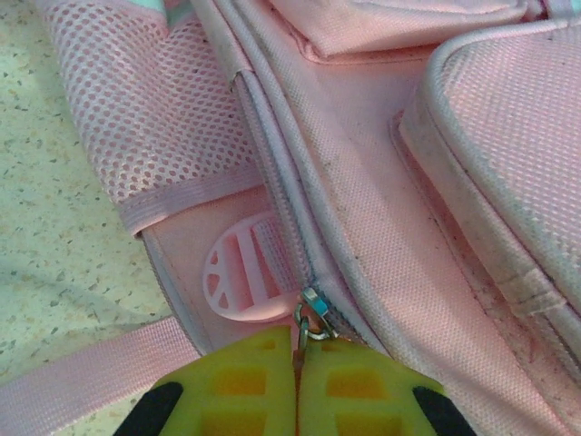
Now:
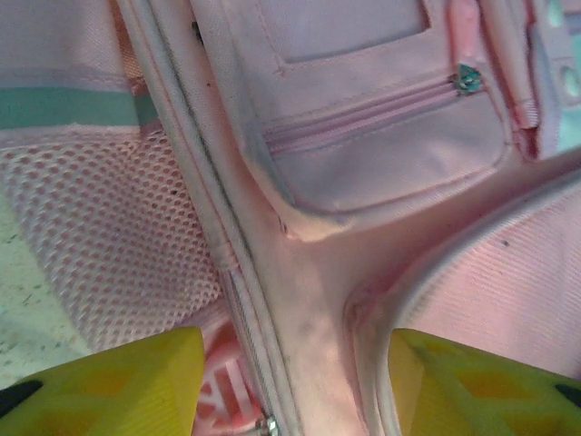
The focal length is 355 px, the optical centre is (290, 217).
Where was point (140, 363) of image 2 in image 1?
on the gripper
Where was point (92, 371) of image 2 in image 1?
on the gripper
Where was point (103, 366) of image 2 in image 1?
on the gripper
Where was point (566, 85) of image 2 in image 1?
out of view
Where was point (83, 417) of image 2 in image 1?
on the gripper
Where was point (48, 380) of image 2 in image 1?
on the gripper
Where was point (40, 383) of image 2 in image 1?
on the gripper
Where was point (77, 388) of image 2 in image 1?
on the gripper
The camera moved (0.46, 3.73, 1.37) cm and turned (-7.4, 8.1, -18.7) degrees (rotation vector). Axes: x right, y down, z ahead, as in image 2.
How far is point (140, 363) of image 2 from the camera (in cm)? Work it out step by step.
Same point in image 1: it moves with the camera, so can't triangulate
Depth: about 7.0 cm
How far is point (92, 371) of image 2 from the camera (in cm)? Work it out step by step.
Same point in image 1: it moves with the camera, so can't triangulate
Depth: about 6.9 cm
